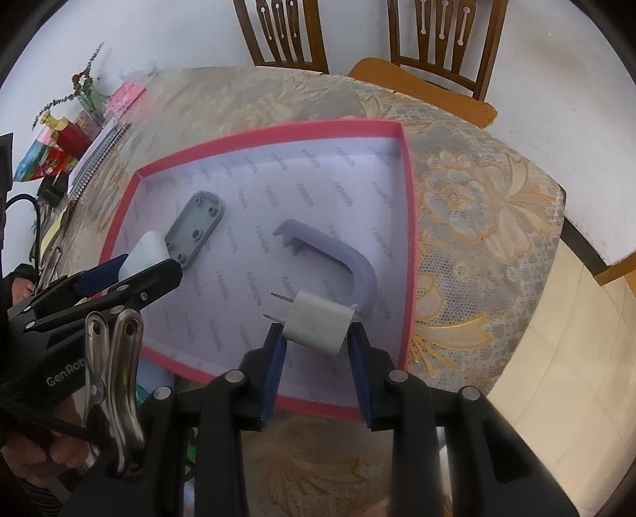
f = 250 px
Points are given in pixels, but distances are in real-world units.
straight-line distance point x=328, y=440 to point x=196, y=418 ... 93 mm
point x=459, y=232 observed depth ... 142 mm
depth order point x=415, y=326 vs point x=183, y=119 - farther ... Point x=183, y=119
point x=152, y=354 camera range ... 135 mm
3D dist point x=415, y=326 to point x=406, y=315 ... 30 mm
